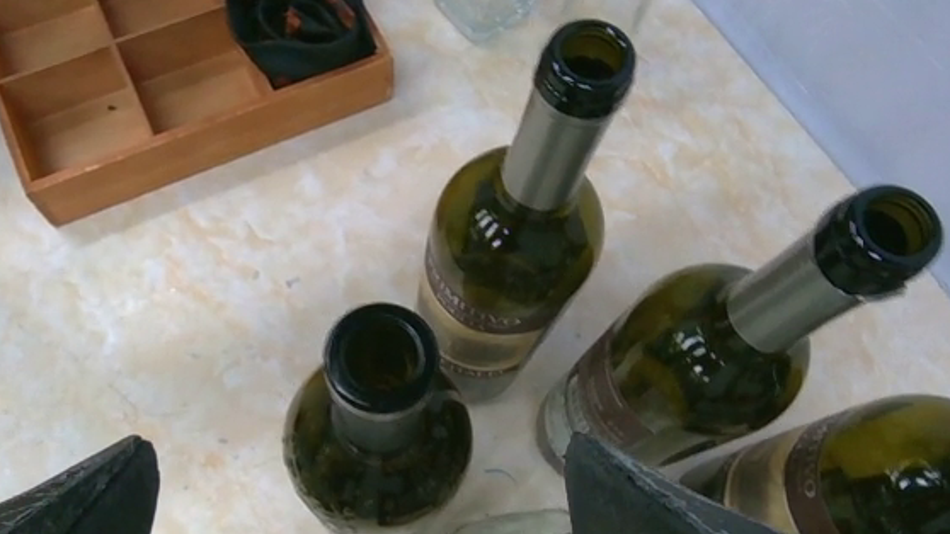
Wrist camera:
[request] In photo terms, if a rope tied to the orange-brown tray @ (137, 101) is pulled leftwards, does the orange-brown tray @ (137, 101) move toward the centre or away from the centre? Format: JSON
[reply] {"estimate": "away from the centre"}
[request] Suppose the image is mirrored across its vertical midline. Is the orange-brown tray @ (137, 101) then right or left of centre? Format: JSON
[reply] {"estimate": "right"}
